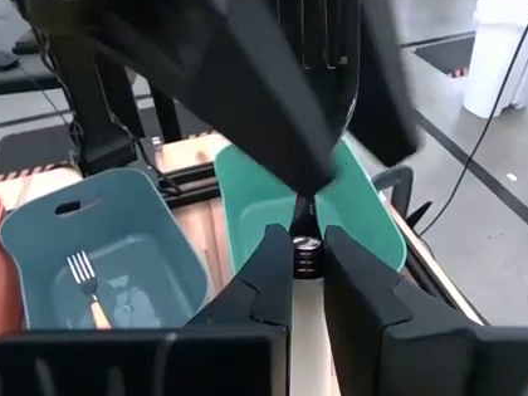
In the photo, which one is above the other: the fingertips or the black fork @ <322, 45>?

the black fork @ <322, 45>

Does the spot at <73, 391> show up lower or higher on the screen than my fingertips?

lower

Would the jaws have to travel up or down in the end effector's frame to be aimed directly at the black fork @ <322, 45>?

up

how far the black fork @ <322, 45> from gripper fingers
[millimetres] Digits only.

51

